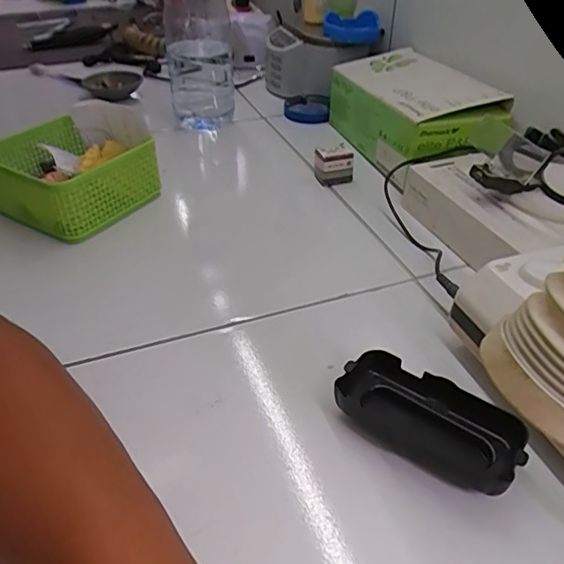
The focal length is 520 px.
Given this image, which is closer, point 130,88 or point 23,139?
point 23,139

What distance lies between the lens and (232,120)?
75.0cm

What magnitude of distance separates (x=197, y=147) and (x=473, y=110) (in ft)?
1.166

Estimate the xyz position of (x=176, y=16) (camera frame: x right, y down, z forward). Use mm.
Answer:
(-135, -339, 665)

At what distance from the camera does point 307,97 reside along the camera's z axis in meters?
0.776

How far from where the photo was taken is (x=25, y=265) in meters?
0.589

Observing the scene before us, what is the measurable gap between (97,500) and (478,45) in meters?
0.729

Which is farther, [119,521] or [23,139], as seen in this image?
[23,139]

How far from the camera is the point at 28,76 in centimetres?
102.4

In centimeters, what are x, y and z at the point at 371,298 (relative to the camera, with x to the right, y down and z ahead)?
(7.5, 1.4, 43.7)

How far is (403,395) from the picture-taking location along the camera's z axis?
341 millimetres

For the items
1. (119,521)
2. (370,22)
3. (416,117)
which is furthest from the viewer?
(370,22)

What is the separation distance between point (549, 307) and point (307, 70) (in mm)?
650

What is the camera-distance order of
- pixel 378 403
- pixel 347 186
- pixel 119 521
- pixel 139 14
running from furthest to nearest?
pixel 139 14
pixel 347 186
pixel 378 403
pixel 119 521

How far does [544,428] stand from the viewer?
197 millimetres

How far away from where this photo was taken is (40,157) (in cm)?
55.9

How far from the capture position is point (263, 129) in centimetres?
75.8

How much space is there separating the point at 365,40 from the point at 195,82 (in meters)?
0.252

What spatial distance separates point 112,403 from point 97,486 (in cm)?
11.7

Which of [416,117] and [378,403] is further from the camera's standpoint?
[416,117]

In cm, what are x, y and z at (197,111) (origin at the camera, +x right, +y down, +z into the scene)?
(-11.6, -23.4, 71.6)

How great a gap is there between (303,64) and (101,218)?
16.54 inches

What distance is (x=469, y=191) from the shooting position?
48.5 centimetres
